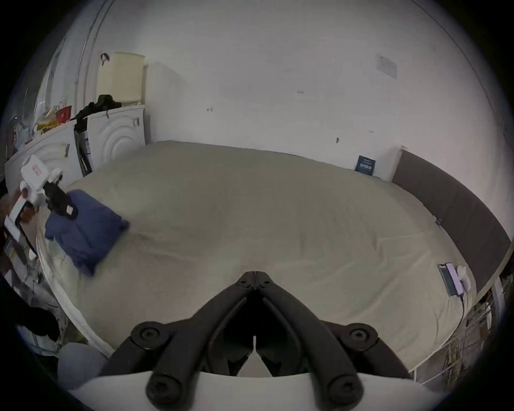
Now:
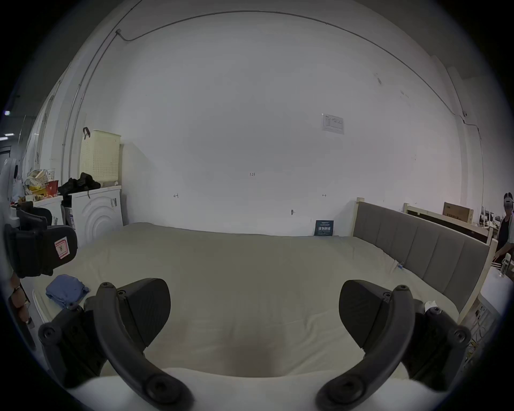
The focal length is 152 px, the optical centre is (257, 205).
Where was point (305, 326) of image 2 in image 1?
[376, 248]
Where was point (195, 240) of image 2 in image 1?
[232, 153]
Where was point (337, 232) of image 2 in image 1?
[378, 173]
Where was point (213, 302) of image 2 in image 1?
[270, 208]
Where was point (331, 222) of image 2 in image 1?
[373, 162]
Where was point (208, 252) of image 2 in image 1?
[250, 162]
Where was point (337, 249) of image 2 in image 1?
[381, 187]
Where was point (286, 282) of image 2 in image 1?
[344, 200]
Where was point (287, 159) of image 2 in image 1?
[339, 85]
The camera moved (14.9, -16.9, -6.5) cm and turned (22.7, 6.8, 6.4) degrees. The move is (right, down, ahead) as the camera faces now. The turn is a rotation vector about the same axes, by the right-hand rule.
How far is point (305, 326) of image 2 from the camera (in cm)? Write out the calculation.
Match in image 1: (376, 248)
Lens distortion: too large to triangulate
Depth ≈ 35.3 cm
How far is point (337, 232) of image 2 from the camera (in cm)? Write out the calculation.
Match in image 1: (378, 173)
Lens distortion: too large to triangulate
Depth ≈ 124.2 cm
